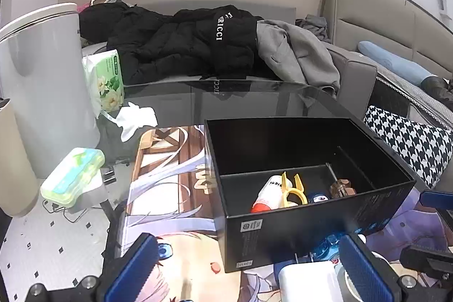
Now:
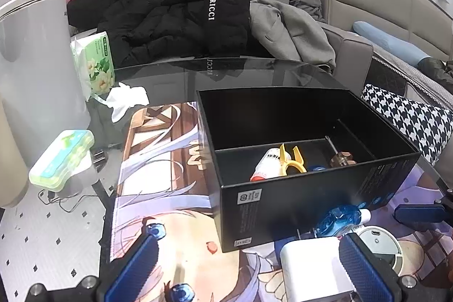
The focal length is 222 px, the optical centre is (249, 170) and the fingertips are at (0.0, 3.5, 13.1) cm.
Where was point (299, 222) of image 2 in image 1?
[297, 247]
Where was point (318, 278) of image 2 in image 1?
[313, 297]
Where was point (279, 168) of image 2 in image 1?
[280, 195]
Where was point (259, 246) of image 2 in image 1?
[259, 268]
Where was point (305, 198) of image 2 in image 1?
[302, 226]
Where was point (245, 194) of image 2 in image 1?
[247, 223]
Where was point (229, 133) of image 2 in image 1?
[234, 160]
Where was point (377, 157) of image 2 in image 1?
[374, 185]
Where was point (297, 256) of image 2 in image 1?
[294, 278]
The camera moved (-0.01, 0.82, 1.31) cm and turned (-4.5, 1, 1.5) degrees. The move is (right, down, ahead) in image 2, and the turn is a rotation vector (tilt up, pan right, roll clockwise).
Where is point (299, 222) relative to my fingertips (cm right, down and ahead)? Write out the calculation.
In image 1: (297, 247)
Lens distortion: small
Corrected for the turn = (297, 247) rotated by (4.5, -1, -1.5) degrees = (294, 227)
Parallax in x = 294 − 299 = -5 px, too small to triangulate
Depth ≈ 15.7 cm
Right of the camera ≈ 3.7 cm
Down from the camera ≈ 3.8 cm
Offset = (right, down, depth) − fingertips = (3.7, 3.8, 15.7) − (0.0, 3.5, 13.1) = (3.7, 0.3, 2.6) cm
Between the fingers? no
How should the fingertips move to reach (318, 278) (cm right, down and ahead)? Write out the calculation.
In image 1: (313, 297)
Lens distortion: too large to triangulate
Depth ≈ 12.2 cm
Right of the camera ≈ 4.3 cm
Down from the camera ≈ 6.7 cm
Offset = (right, down, depth) − fingertips = (4.3, 6.7, 12.2) − (0.0, 3.5, 13.1) = (4.3, 3.2, -0.9) cm
Between the fingers? no
